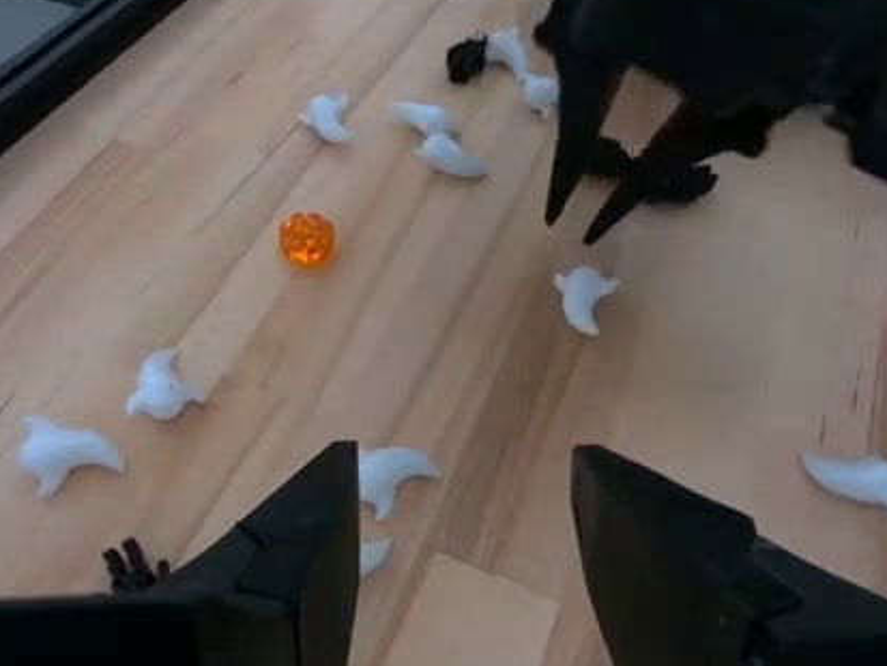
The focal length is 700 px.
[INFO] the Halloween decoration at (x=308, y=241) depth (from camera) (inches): 11.1
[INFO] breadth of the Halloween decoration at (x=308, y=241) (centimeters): 2.2
